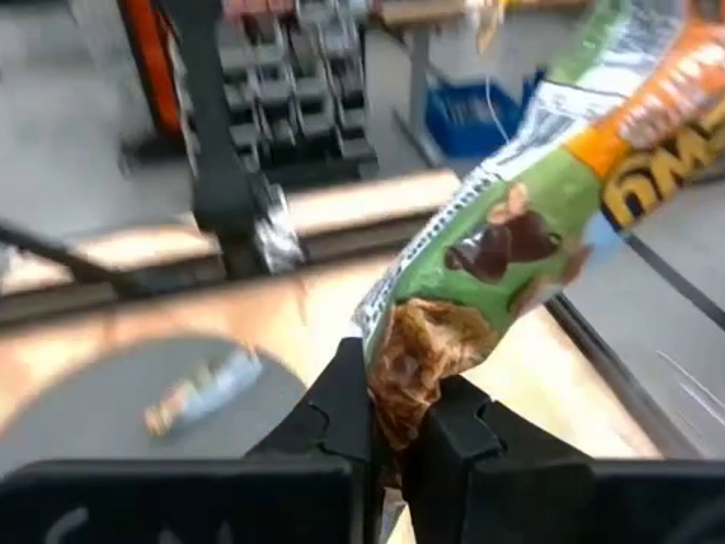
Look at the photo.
### Which is closer to where the photo was taken from, the granola bar near (x=556, y=166) or the spot at pixel (x=345, y=266)?
granola bar near (x=556, y=166)

### Need depth of the spot at pixel (x=195, y=302) from the camera. (in centimeters) A rough figure will do. Leave out the unit.
64

### By how much does the camera's distance to the spot at pixel (x=334, y=150) exceed its distance to the spot at pixel (x=529, y=242), in centimeters? A rough figure will do. Leave out the unit.
225

### Please compute the straight-line distance between the spot at pixel (x=40, y=98) and the granola bar near (x=556, y=166). (in centimeters) A rough figure will do. Leave out the unit.
420

